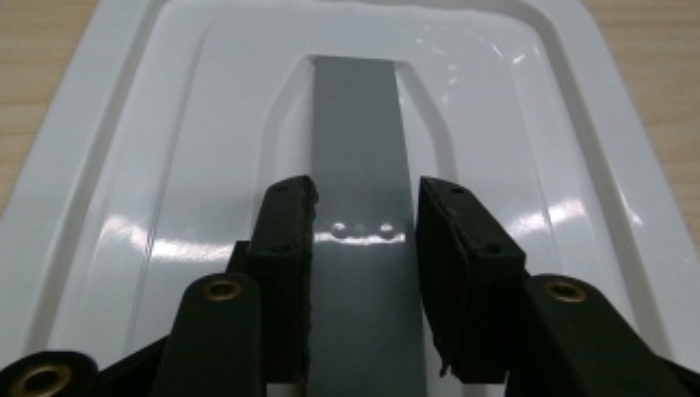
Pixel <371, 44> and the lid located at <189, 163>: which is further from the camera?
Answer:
pixel <371, 44>
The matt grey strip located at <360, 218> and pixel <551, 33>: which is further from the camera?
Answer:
pixel <551, 33>
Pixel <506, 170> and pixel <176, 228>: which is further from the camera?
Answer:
pixel <506, 170>
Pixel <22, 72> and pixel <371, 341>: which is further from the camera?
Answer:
pixel <22, 72>
